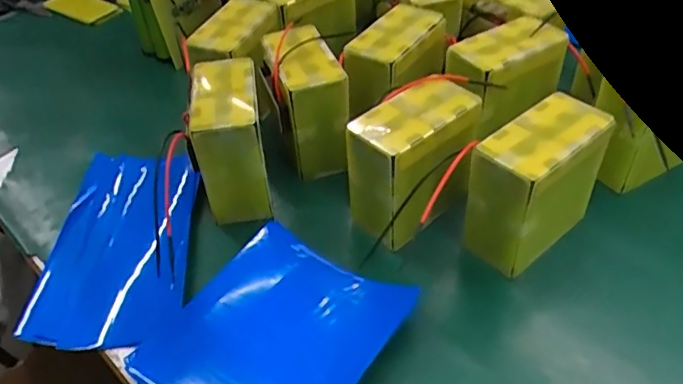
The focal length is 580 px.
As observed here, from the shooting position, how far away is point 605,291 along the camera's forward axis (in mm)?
643

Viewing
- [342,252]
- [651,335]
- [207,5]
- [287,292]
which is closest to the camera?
[287,292]

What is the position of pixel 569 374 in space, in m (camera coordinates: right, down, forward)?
(0.213, 0.170, 0.539)

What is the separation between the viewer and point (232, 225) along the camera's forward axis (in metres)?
0.706

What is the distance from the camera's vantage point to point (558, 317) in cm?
60.5

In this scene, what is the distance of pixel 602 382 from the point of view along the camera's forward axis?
53.6cm

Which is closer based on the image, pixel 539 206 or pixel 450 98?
pixel 539 206

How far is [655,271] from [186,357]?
1.734ft

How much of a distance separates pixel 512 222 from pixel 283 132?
0.309 metres

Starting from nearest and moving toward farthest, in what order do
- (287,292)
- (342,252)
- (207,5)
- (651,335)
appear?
(287,292) → (651,335) → (342,252) → (207,5)

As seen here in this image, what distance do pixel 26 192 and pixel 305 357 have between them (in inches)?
18.64

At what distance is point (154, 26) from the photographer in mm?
1041

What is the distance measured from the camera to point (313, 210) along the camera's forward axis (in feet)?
2.487

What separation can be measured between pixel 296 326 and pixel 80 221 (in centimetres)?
32.5

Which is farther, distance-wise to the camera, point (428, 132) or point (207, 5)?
point (207, 5)

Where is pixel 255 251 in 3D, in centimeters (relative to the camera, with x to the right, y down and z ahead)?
(-8.8, 6.1, 59.3)

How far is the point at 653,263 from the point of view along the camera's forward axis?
0.674 m

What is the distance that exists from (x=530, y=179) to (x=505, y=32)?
27.2 cm

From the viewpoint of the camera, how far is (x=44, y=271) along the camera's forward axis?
0.638 meters

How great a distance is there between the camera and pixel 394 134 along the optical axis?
1.936 ft

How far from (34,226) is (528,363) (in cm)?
58.9

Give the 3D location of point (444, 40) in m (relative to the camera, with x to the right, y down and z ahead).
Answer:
(0.138, -0.204, 0.779)
